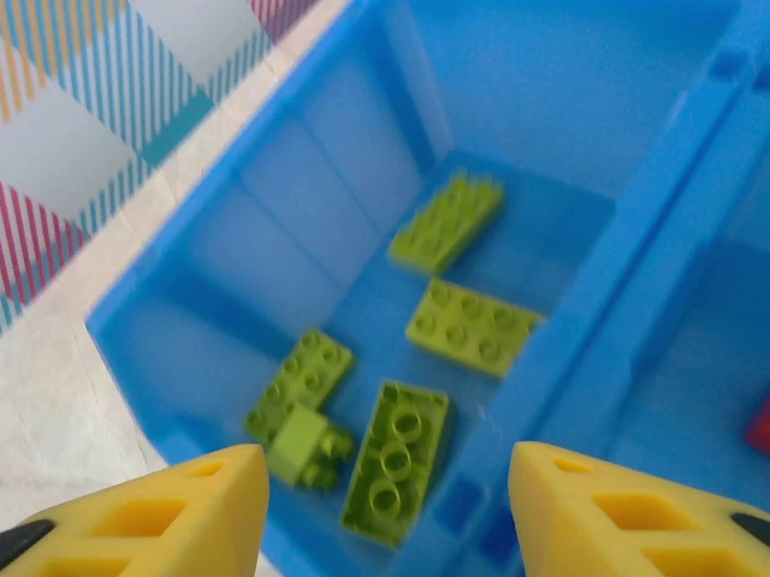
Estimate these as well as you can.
### What's the depth to the small green brick seen at <442, 228>? In millimetres, please.
245 millimeters

### What does the lime brick seen at <306, 456> measure across? In millimetres, please.
32 millimeters

### For this image, determine the depth of the lime brick seen at <306, 456>. In millimetres, please.
203 millimeters

